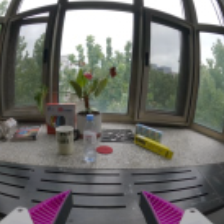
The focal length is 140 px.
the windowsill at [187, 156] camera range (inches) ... 30
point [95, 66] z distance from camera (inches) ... 47
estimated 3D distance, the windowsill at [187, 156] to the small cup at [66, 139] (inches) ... 27
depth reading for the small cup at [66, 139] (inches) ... 26
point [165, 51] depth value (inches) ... 48
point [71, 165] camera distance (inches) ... 23
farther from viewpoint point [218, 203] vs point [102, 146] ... point [102, 146]
